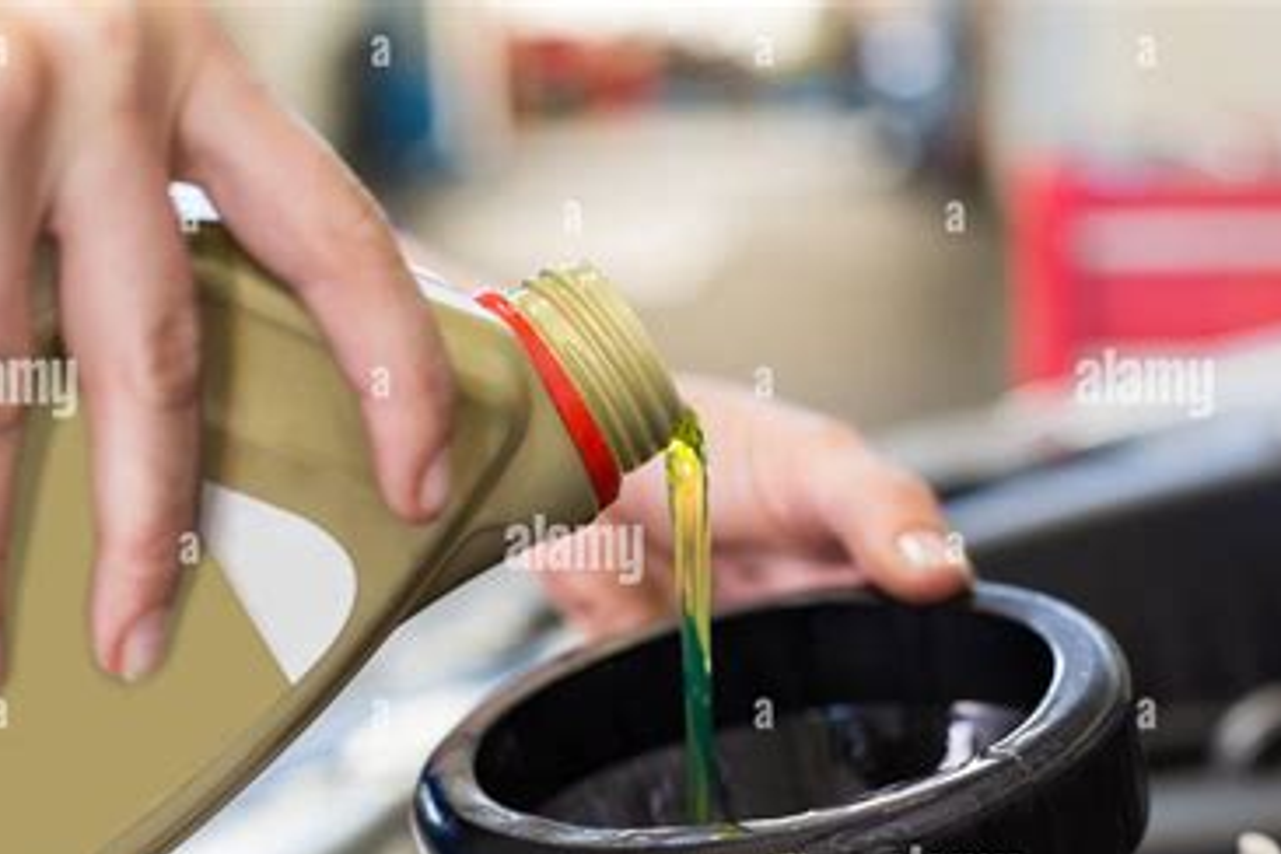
Depth of the point at x=334, y=775 from the viewer? No need to be exact. Tell me briefly.
Answer: 0.78 m from the camera.
What's the as-the-crow-flies distance from the point at x=5, y=22 to the red ring on bottle neck at x=561, y=400? No need to be exact. Tell me briefly.
Answer: Approximately 0.12 m.
Estimate how far from the lens the funnel rim is. No need to be exact. Tell me briefly.
Answer: About 0.53 m.
